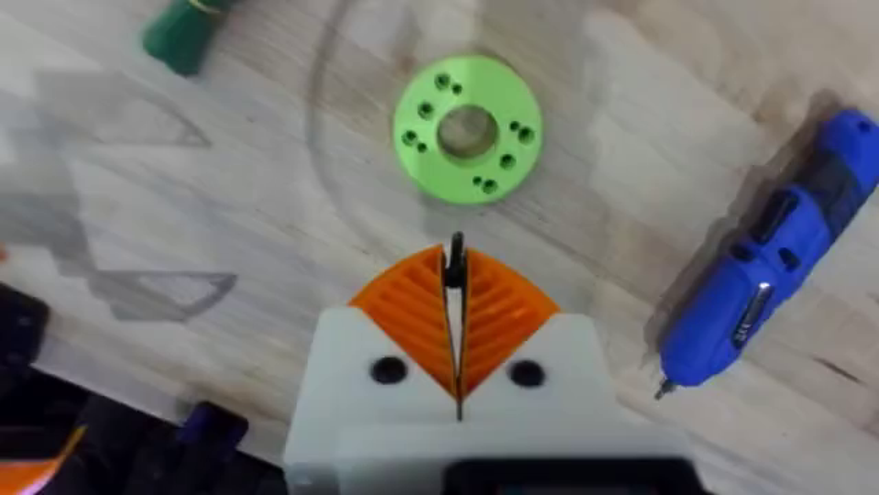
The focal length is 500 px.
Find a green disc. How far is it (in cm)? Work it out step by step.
Pixel: (464, 81)
Edge pixels: (415, 77), (520, 182)
Apparent size = sqrt((520 - 415)^2 + (182 - 77)^2) = 148 px
True size: about 8.9 cm
Distance from the camera = focal length * true size / apparent size = 500 * 8.9 / 148 = 30.1 cm
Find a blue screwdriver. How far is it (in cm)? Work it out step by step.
Pixel: (761, 270)
Edge pixels: (738, 239), (799, 286)
Apparent size = sqrt((799 - 738)^2 + (286 - 239)^2) = 77 px
True size: about 4.8 cm
Distance from the camera = focal length * true size / apparent size = 500 * 4.8 / 77 = 31.2 cm
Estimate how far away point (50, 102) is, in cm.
31.1
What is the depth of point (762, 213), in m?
0.322
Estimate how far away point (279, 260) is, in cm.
36.3
